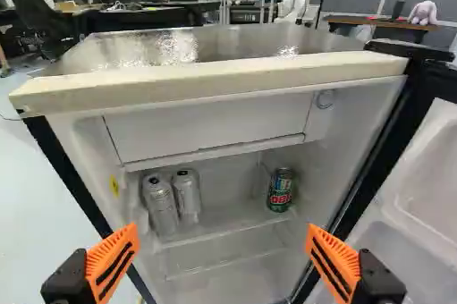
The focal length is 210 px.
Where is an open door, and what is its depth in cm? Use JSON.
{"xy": [454, 112], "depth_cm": 23.3}
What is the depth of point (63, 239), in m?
0.981
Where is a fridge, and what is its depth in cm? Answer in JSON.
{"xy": [213, 94], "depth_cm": 22.5}
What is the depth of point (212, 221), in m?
0.567
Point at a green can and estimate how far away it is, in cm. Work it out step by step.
Pixel: (282, 189)
Edges: (268, 188), (293, 191)
Size in the image = √((293 - 268)² + (191 - 188)²) = 25 px
Physical size ≈ 6.1 cm
Distance from the camera = focal length · physical size / size in the image = 210 · 6.1 / 25 = 51.2 cm
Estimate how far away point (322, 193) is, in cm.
47.4
